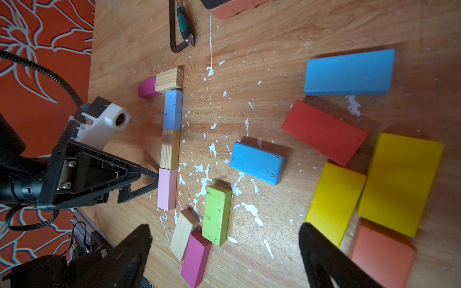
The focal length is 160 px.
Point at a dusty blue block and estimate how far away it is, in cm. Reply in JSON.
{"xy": [172, 109], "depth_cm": 26.2}
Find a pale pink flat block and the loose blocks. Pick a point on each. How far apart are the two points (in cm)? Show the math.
Pale pink flat block: at (166, 189), depth ≈ 25.9 cm
Loose blocks: at (257, 162), depth ≈ 17.3 cm
Difference across the image ≈ 13.9 cm
Depth difference = 25.9 − 17.3 = 8.6 cm
Distance = √(difference across the image² + depth difference²) = √(13.9² + 8.6²) = 16.3 cm
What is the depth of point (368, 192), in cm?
12.0
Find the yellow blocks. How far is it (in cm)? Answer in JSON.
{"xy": [399, 184], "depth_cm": 11.1}
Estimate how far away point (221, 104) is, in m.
0.224
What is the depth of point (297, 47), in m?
0.170
